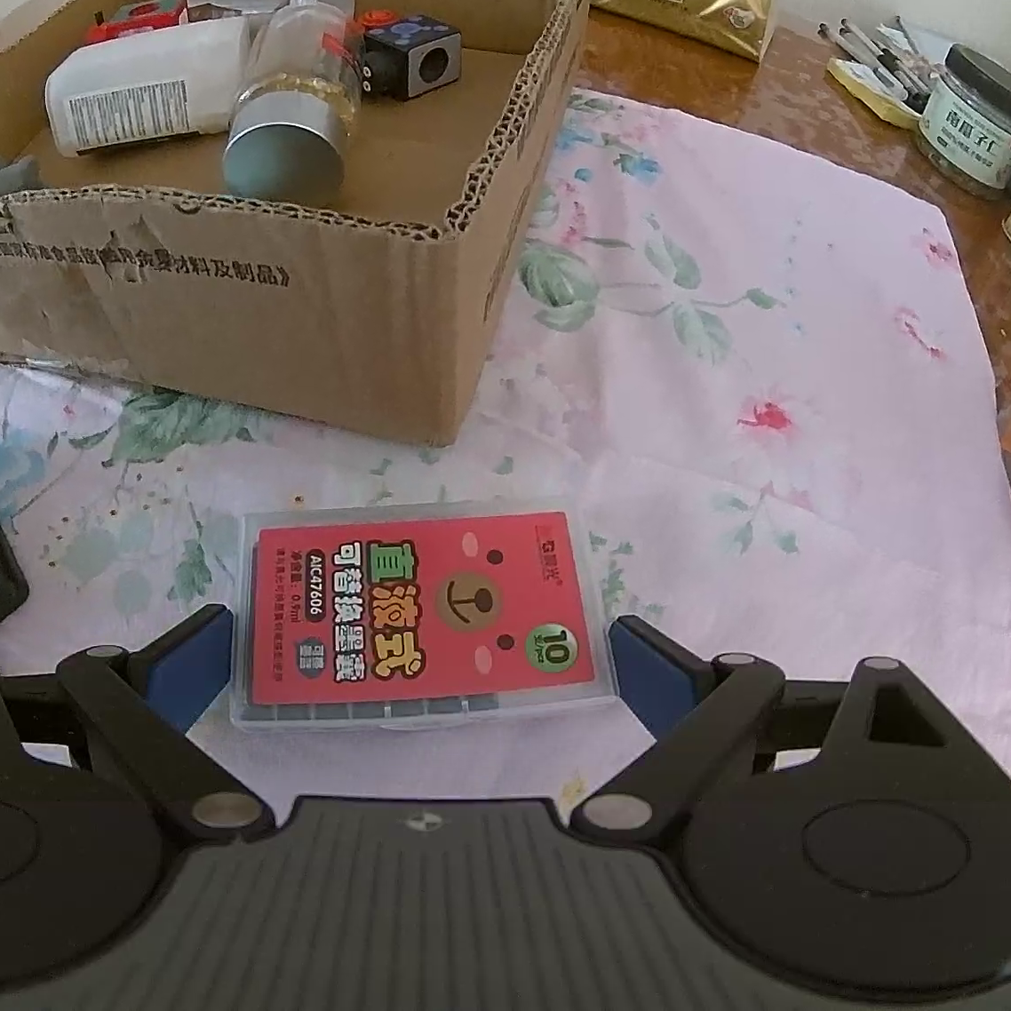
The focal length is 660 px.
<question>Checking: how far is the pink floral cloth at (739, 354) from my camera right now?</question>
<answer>Looks like 7.9 inches.</answer>
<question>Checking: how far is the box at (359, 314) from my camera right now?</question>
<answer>Looks like 5.3 inches.</answer>
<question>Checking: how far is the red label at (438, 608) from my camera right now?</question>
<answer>Looks like 5.3 inches.</answer>
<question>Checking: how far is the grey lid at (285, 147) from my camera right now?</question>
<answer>Looks like 7.1 inches.</answer>
